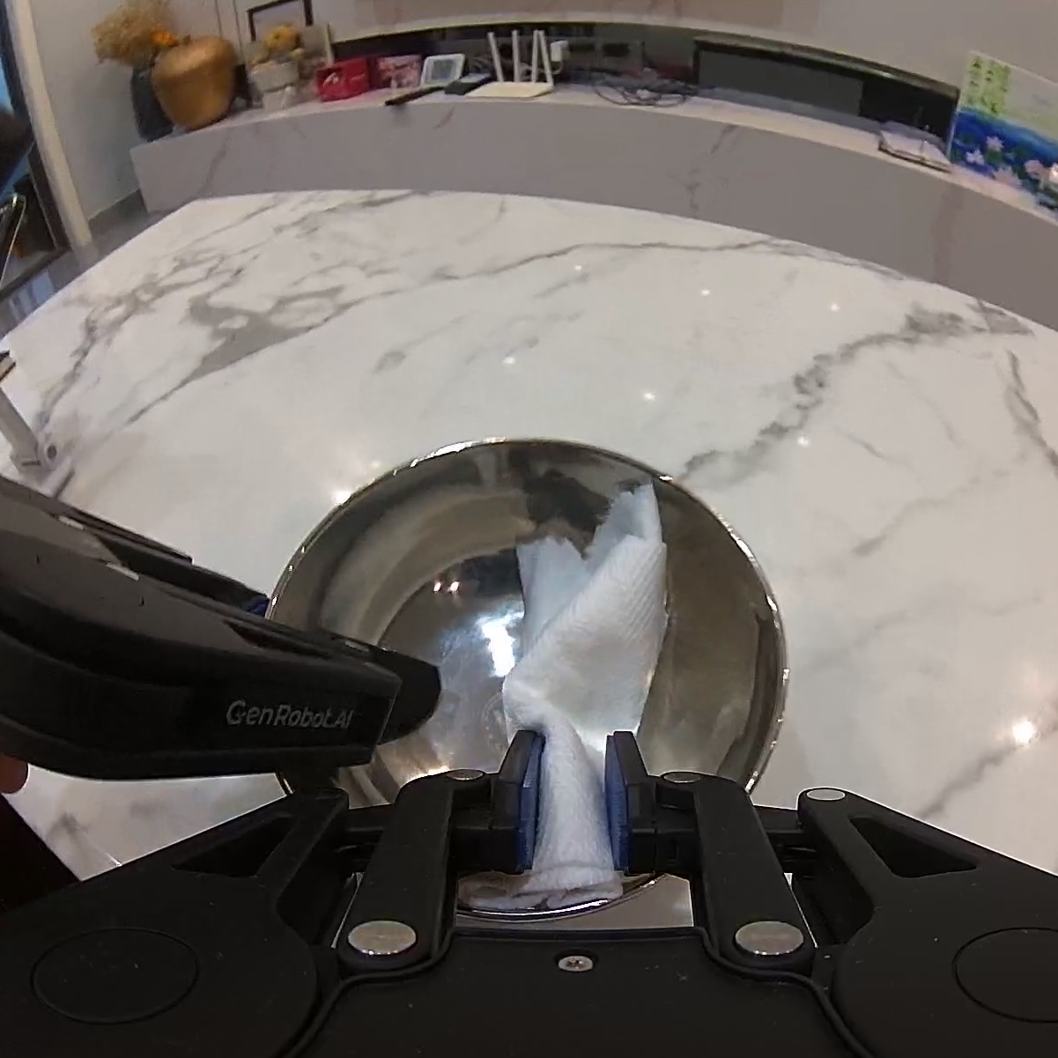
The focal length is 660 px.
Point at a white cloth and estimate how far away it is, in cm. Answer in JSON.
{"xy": [593, 612], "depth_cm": 14.5}
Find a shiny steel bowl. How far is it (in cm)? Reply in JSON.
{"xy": [412, 568], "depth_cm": 16.8}
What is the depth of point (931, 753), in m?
0.20
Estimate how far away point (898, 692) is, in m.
0.22
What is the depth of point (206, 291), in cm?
43.5
